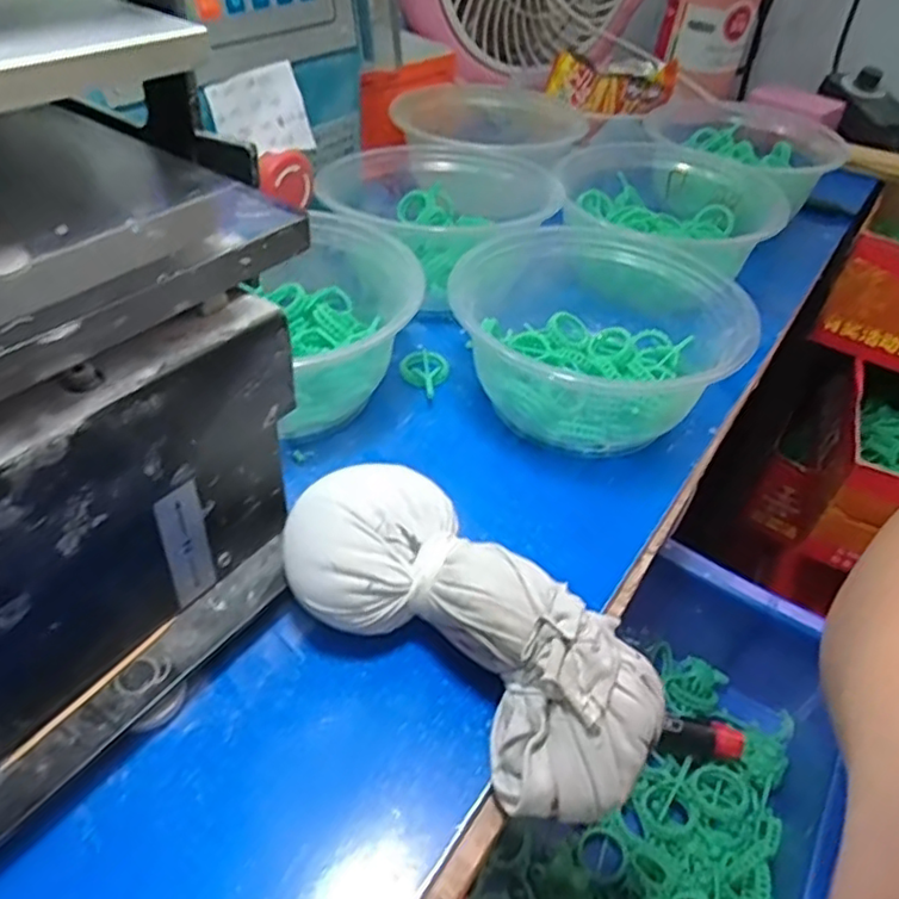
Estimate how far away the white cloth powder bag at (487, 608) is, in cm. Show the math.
Opposite edges: (312, 483), (627, 800)
Physical size ≈ 14.8 cm
Apparent size = √((627 - 312)² + (800 - 483)²) = 447 px
Focal length ≈ 710 px
Depth = focal length × physical size / apparent size = 710 × 14.8 / 447 = 23.5 cm
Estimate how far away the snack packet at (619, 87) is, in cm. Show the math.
Opposite edges: (548, 77), (672, 92)
Physical size ≈ 9.5 cm
Apparent size = √((672 - 548)² + (92 - 77)²) = 125 px
Depth = focal length × physical size / apparent size = 710 × 9.5 / 125 = 54.0 cm
